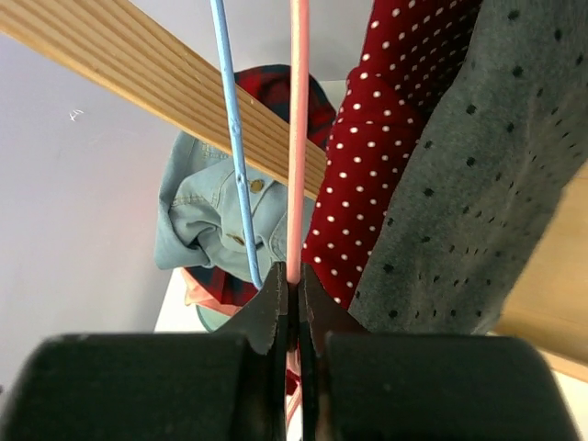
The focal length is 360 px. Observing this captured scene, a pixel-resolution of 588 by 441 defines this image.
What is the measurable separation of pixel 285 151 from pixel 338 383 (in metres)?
0.31

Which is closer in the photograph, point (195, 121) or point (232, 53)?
point (195, 121)

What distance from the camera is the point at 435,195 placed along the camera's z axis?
0.16m

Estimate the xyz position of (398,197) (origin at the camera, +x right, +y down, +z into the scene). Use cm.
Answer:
(4.6, -1.3, 16.4)

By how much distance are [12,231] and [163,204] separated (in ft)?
1.05

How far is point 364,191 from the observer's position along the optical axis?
0.629 feet

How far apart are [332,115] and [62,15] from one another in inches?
15.87

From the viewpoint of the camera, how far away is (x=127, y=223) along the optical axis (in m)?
0.76

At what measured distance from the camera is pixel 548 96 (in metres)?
0.16

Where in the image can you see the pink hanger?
[298,137]

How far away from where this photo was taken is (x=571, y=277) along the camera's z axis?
40.7 centimetres

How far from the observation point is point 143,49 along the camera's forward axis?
204 mm

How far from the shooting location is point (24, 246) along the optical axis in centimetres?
61.8

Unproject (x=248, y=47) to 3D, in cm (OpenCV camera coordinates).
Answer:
(-8.9, -32.1, 64.7)

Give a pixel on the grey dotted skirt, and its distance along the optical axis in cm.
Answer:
(477, 184), 16.2 cm

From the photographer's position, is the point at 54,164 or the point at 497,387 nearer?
the point at 497,387

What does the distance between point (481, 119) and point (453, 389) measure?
154 millimetres

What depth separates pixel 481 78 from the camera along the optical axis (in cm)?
15.4

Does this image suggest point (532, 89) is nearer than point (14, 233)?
Yes
